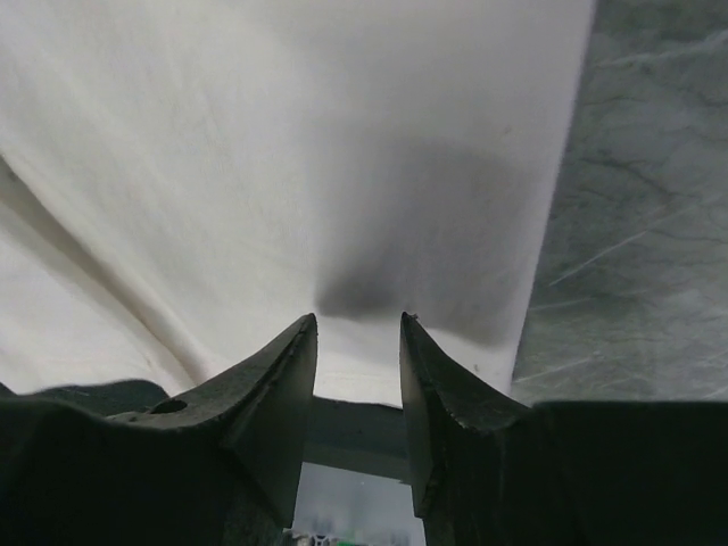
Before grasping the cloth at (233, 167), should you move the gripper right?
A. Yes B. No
B
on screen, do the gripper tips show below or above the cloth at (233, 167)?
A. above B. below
B
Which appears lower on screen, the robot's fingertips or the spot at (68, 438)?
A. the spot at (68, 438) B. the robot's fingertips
A
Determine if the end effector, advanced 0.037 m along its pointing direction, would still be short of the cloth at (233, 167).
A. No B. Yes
A
